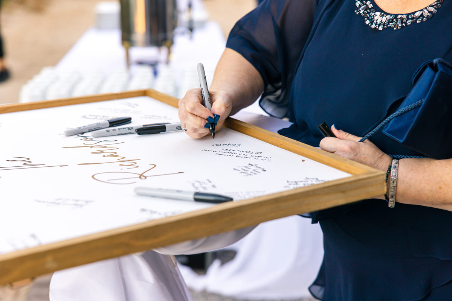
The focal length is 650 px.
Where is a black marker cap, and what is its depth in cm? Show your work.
Pixel: (151, 129)
Opposite edges: (135, 131), (165, 128)
Size in pixels = sqrt((165 - 135)^2 + (131 - 128)^2) = 30 px
Physical size ≈ 5.1 cm
Distance from the camera = focal length * physical size / size in pixels = 650 * 5.1 / 30 = 110.5 cm
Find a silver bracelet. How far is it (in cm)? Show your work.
Pixel: (393, 183)
Opposite edges: (390, 207), (395, 158)
Size in pixels = sqrt((395 - 390)^2 + (207 - 158)^2) = 49 px
Physical size ≈ 7.2 cm
Distance from the camera = focal length * physical size / size in pixels = 650 * 7.2 / 49 = 95.5 cm
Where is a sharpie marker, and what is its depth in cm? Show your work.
Pixel: (181, 194)
Opposite edges: (133, 190), (231, 199)
Size in pixels = sqrt((231 - 133)^2 + (199 - 190)^2) = 98 px
Physical size ≈ 12.3 cm
Distance from the camera = focal length * physical size / size in pixels = 650 * 12.3 / 98 = 81.6 cm
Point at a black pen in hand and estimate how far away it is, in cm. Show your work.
Pixel: (205, 96)
Opposite edges: (199, 63), (214, 137)
Size in pixels = sqrt((214 - 199)^2 + (137 - 63)^2) = 76 px
Physical size ≈ 12.7 cm
Distance from the camera = focal length * physical size / size in pixels = 650 * 12.7 / 76 = 108.6 cm
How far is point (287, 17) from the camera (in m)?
1.238
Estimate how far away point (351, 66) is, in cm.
108.0
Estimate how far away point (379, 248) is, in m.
1.101
